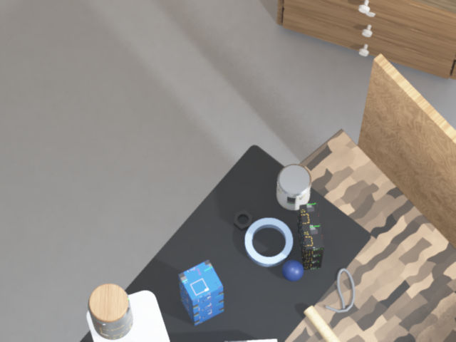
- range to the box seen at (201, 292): 3.8 m.
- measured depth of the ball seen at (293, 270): 3.9 m.
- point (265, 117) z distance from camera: 5.0 m.
